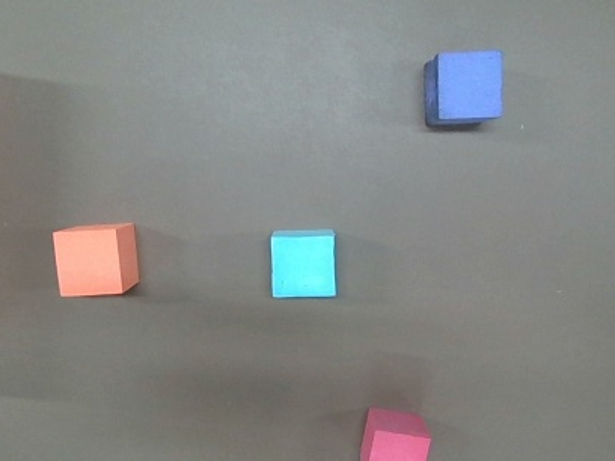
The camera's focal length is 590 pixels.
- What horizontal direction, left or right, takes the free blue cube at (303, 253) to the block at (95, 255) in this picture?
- Left
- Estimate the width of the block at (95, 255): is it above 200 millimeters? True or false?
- False
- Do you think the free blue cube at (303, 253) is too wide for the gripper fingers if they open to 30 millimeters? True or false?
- True
